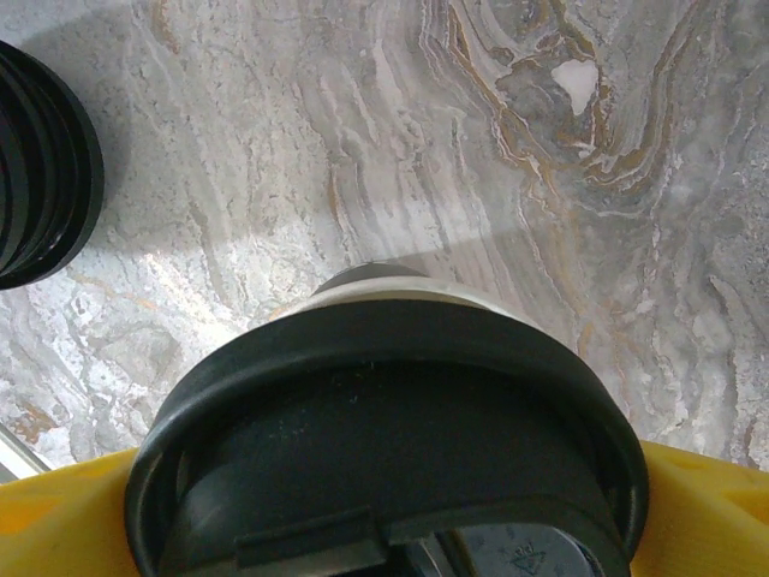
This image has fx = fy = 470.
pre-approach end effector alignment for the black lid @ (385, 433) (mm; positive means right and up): [-1, 28]
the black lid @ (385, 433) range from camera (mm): 62
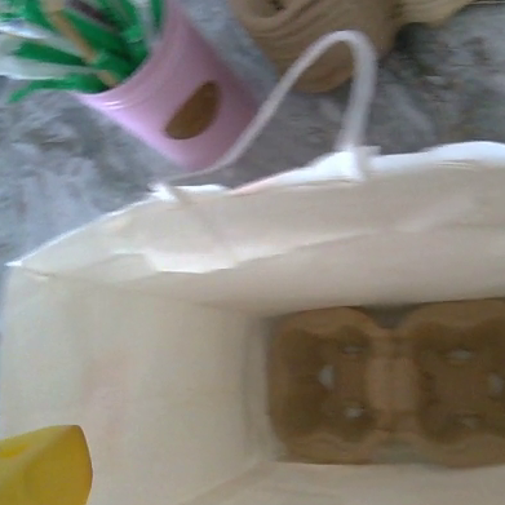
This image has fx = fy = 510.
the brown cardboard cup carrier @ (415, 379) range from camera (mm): 346
